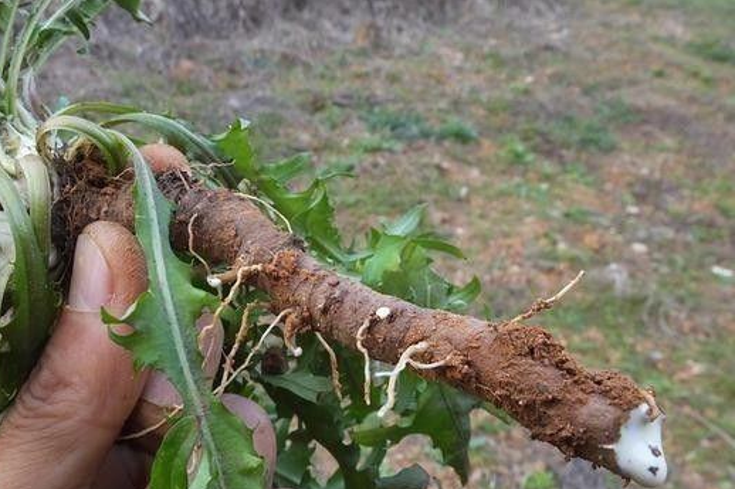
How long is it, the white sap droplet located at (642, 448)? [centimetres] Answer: 1.6
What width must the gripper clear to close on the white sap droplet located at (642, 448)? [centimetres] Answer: 1.0
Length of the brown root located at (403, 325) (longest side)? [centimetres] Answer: 13.2
